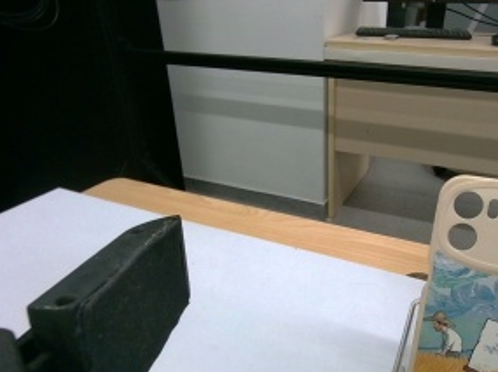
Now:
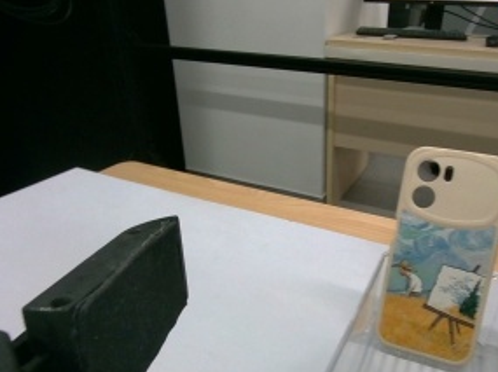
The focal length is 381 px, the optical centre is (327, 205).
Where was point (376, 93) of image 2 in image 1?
[378, 96]
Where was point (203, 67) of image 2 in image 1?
[199, 71]
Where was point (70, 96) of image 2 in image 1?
[60, 105]
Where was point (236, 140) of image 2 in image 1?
[234, 146]
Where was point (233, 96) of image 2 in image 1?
[229, 101]
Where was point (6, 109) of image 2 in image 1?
out of view
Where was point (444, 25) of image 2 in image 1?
[446, 23]
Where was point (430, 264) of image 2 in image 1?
[472, 318]
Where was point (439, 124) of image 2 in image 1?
[444, 127]
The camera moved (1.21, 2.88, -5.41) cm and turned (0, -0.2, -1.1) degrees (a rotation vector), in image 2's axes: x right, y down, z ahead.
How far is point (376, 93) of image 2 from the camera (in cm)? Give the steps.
Match in image 1: (378, 96)
Lens distortion: small
With the camera's turn undone = (378, 96) rotated by (0, 0.2, 1.1) degrees = (381, 97)
Disparity in x = 381 − 376 = 5 px, too small to triangulate
Depth ≈ 144.9 cm
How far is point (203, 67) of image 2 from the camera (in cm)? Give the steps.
Match in image 1: (199, 71)
Lens distortion: small
With the camera's turn undone = (199, 71) rotated by (0, 0.2, 1.1) degrees = (203, 69)
Disparity in y = 69 − 67 = 2 px, too small to triangulate
Depth ≈ 168.0 cm
